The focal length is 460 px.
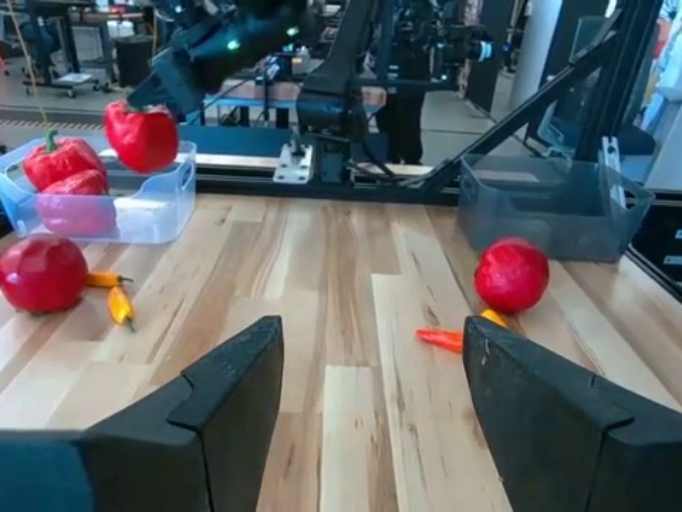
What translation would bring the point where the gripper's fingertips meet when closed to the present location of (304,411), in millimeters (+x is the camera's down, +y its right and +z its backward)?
(86, -34, -204)

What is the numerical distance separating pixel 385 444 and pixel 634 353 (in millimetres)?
245

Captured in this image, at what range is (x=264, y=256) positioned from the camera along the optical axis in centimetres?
50.3

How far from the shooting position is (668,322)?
437 millimetres

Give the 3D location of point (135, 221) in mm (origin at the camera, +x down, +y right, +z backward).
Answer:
(-39, -229, -509)

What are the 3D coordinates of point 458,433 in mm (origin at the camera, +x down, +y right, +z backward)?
(118, 78, -306)

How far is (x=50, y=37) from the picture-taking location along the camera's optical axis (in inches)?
192.37

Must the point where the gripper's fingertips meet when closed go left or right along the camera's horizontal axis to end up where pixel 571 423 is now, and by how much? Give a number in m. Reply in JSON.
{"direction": "right", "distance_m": 0.024}

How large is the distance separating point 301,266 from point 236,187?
226 mm

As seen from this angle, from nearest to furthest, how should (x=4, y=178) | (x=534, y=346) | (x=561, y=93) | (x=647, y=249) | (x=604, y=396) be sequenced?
(x=604, y=396)
(x=534, y=346)
(x=4, y=178)
(x=561, y=93)
(x=647, y=249)

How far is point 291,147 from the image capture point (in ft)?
2.510

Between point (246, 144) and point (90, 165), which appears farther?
point (246, 144)

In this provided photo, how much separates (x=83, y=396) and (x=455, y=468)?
25.3 centimetres

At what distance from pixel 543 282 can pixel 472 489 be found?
0.211m

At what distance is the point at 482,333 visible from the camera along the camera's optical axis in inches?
3.73

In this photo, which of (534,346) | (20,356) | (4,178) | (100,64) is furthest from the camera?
(100,64)

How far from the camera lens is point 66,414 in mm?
297

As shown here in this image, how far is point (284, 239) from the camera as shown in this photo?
54.2 centimetres

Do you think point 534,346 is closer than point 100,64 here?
Yes

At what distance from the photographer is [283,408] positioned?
0.315m

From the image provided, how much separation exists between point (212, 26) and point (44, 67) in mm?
5636

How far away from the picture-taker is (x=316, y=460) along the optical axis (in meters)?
0.280

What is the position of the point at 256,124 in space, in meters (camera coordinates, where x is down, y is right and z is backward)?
(-0.484, -0.312, -1.697)

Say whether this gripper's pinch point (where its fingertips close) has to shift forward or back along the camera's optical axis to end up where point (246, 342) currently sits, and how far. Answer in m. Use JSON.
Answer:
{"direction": "back", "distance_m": 0.021}

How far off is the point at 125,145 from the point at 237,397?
0.475 m

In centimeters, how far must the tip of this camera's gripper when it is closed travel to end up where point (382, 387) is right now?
24.3

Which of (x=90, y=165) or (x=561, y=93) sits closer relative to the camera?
(x=90, y=165)
